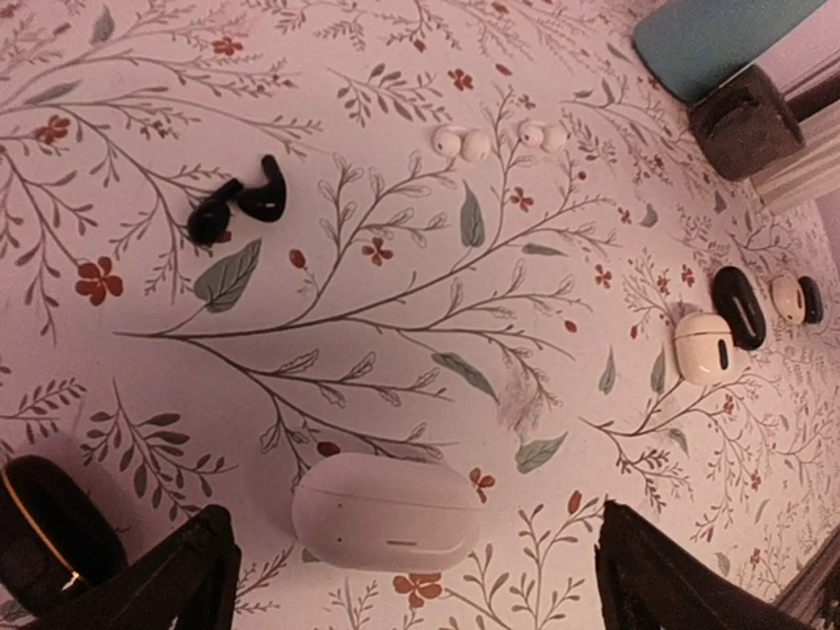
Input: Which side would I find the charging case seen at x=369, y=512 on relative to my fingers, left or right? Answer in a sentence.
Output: Relative to my fingers, the charging case seen at x=369, y=512 is on my left.
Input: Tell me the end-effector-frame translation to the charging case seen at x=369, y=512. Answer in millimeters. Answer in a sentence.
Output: The TCP reaches the charging case seen at x=369, y=512 after a tool-frame translation of 15 mm to the left, 26 mm down and 27 mm forward.
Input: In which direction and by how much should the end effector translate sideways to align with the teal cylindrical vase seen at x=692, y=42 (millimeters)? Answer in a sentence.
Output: The side-to-side move that centers the gripper on the teal cylindrical vase seen at x=692, y=42 is 240 mm to the right.
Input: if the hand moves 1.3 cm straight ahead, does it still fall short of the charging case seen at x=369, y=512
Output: yep
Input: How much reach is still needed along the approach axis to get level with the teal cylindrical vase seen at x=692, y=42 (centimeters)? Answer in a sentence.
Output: The axial distance from the jaws to the teal cylindrical vase seen at x=692, y=42 is 30.2 cm.
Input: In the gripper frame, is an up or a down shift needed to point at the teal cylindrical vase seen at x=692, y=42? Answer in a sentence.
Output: In the gripper frame, the vertical direction toward the teal cylindrical vase seen at x=692, y=42 is up.
